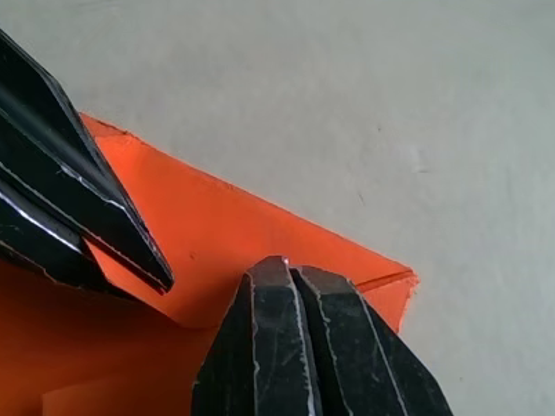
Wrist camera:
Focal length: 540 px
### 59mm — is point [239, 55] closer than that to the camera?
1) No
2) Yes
1

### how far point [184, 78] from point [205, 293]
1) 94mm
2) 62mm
2

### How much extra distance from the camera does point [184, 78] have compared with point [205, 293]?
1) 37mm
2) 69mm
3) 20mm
1

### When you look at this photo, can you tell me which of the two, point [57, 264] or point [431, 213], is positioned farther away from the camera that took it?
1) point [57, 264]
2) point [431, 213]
2

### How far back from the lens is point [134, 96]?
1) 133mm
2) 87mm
1

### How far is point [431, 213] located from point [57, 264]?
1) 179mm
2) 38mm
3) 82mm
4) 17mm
3

